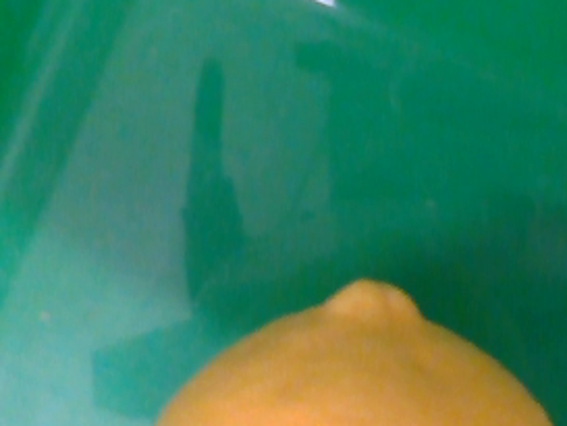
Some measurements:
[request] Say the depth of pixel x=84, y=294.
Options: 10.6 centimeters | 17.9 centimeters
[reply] 17.9 centimeters
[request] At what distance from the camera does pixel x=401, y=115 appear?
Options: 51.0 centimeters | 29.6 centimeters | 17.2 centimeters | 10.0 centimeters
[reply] 17.2 centimeters
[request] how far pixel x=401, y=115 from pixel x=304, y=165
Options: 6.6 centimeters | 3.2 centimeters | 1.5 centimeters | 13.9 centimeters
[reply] 1.5 centimeters
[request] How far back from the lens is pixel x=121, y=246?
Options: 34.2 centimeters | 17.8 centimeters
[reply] 17.8 centimeters
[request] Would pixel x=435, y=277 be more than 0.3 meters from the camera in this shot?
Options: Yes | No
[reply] No
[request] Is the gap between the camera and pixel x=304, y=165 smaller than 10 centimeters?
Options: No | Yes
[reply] No
